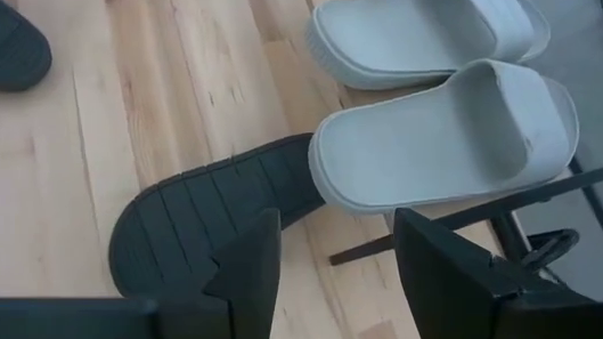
estimated depth of the point at [425, 63] (inches) ... 11.9
distance from camera to the point at [339, 289] (inches) ... 15.8
estimated depth of the point at [63, 9] (inches) ... 16.5
distance camera to the point at [288, 118] (inches) ... 17.7
the point at [557, 236] distance to camera (inches) ... 18.3
closer: the point at [379, 297] or the point at [375, 162] ... point at [375, 162]
